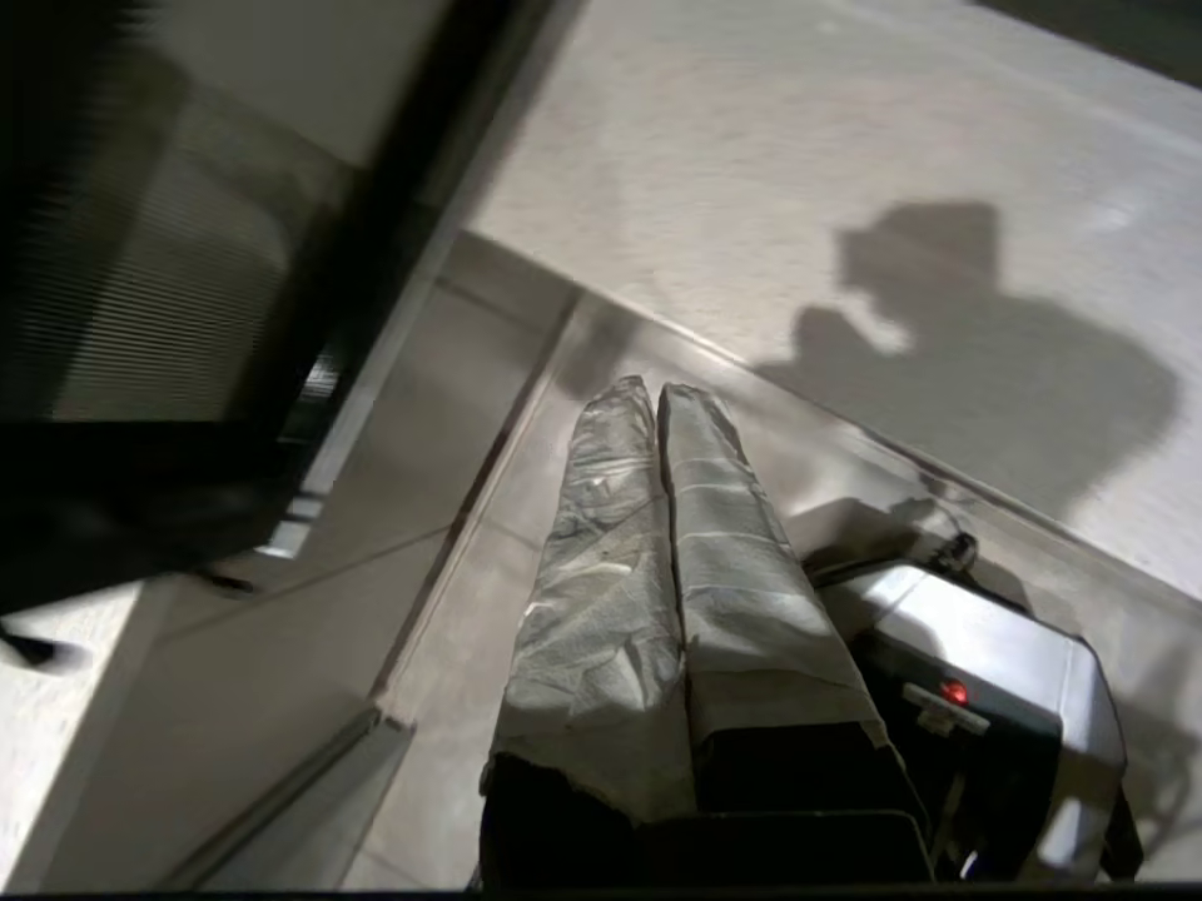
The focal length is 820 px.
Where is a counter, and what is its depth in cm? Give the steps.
Position in the image: (898, 162)
Edges: (923, 450), (1121, 64)
Size in the image = sqrt((1121 - 923)^2 + (450 - 64)^2) = 434 px
True size: about 19.4 cm
Depth = focal length * true size / size in the image = 820 * 19.4 / 434 = 36.7 cm
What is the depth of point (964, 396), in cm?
38.9
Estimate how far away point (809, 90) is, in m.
0.388
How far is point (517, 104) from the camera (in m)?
0.406
